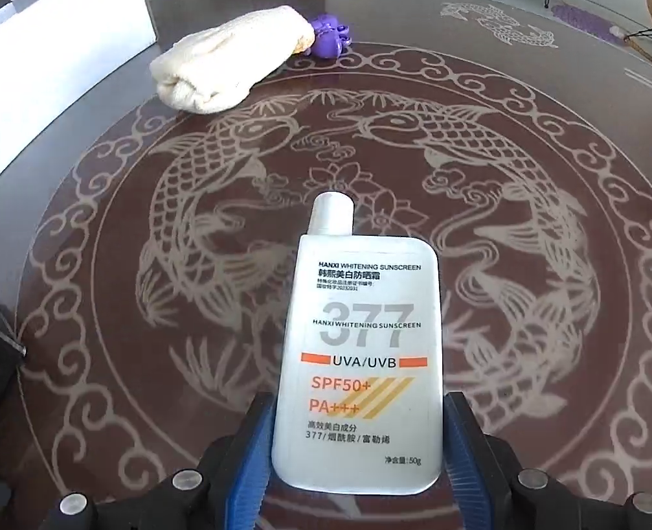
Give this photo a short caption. Sunscreen bottle between gripper fingers
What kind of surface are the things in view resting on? They are on a dark brown tabletop decorated with a pale pattern of fish, flowers and scrolls.
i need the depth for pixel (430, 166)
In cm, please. 18.7
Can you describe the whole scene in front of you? A white sunscreen bottle with orange and grey lettering is between the two blue-padded fingers of your gripper. Behind it, a rolled-up cream cloth lies near a small purple object. The dark brown surface beneath is decorated with two large fish, flowers and a scrolling border.
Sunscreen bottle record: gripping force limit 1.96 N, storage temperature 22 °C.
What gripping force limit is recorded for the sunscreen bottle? The recorded gripping force limit for the sunscreen bottle is 1.96 N.
